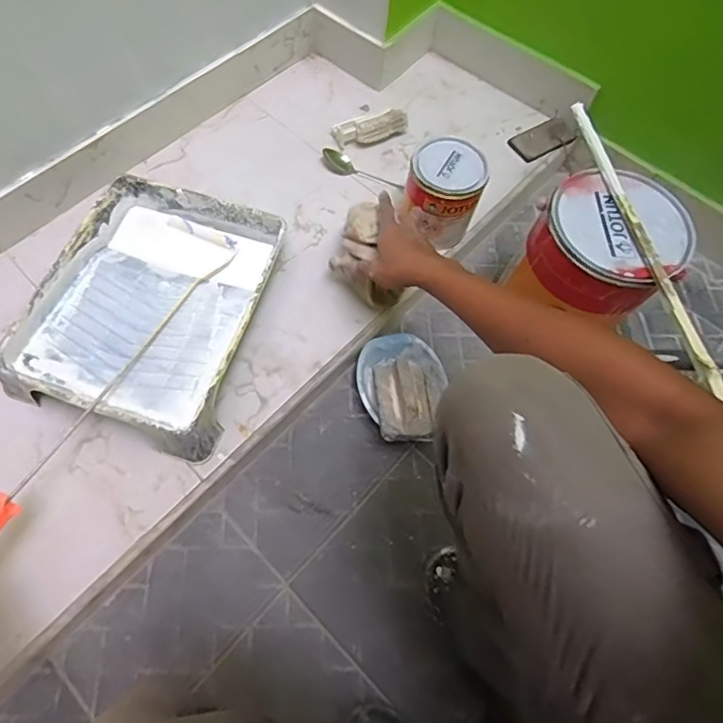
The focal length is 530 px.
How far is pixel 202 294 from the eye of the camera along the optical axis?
73.5cm

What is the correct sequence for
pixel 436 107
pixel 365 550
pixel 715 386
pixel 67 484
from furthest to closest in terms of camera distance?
pixel 436 107
pixel 365 550
pixel 67 484
pixel 715 386

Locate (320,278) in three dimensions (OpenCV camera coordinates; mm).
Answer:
(-64, -128, 790)

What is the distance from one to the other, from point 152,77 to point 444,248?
0.536 meters

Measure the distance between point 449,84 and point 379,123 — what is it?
0.193 m

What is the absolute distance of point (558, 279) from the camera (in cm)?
69.8

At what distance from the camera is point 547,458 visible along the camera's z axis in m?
0.357

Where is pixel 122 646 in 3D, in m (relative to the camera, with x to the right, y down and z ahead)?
(-0.290, 0.338, 0.654)

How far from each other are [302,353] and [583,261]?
379 millimetres

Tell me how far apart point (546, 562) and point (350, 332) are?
0.455 m

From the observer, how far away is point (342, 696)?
2.187 ft

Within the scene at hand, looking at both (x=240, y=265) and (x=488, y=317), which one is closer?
(x=488, y=317)

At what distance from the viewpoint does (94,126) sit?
2.449 ft

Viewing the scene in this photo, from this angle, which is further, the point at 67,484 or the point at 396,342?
the point at 396,342

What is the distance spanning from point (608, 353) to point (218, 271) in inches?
21.28

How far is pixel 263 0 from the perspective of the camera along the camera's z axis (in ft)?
2.690

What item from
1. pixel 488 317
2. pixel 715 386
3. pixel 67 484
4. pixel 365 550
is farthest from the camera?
pixel 365 550

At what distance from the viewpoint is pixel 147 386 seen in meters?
0.666

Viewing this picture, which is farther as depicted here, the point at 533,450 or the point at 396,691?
the point at 396,691

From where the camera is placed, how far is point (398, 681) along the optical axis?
681 mm

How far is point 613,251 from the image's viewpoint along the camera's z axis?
66.3 centimetres

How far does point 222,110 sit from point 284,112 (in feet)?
0.379

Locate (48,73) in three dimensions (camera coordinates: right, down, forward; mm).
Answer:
(-439, -404, 665)
